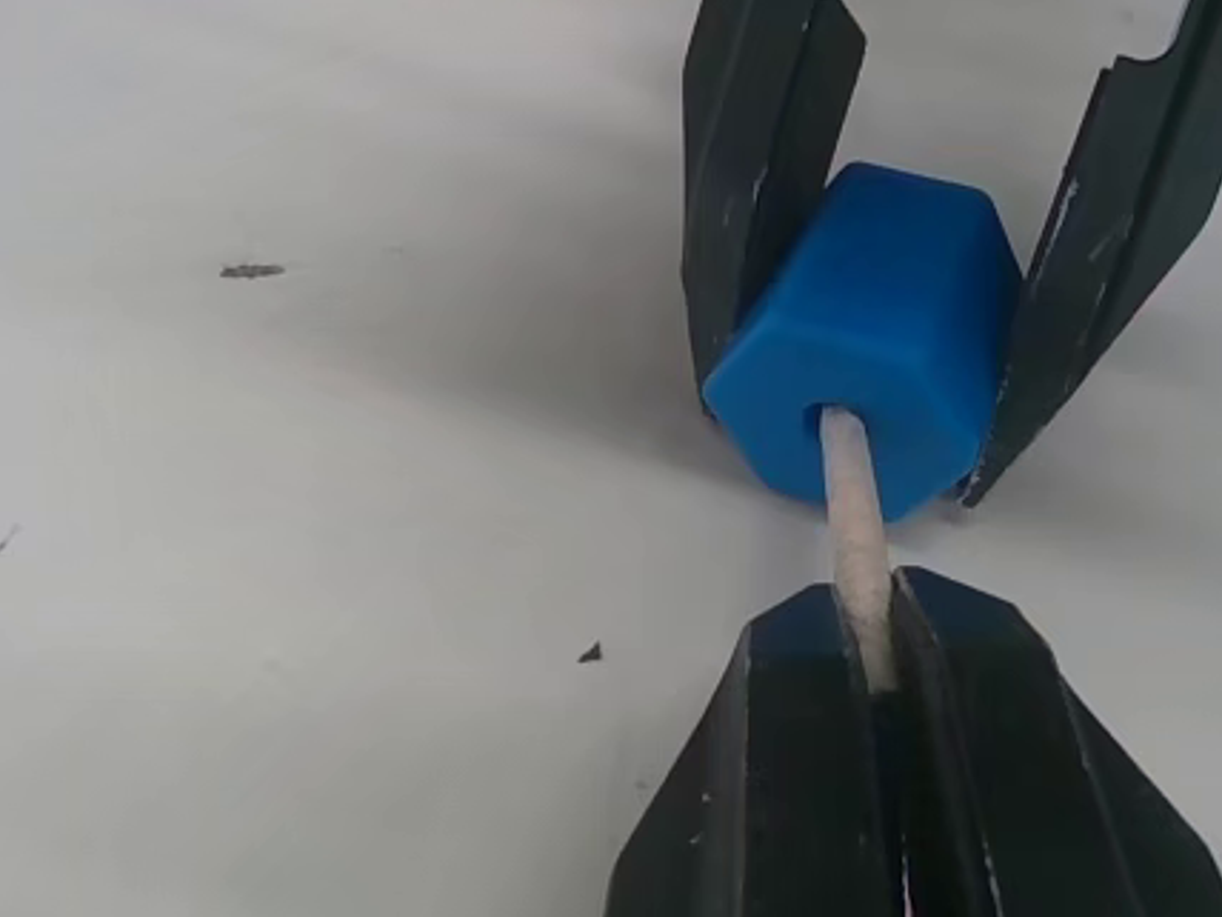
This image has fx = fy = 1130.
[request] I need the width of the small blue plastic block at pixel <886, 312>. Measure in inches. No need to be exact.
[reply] 1
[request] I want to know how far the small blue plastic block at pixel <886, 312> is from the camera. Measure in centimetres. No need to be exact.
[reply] 11
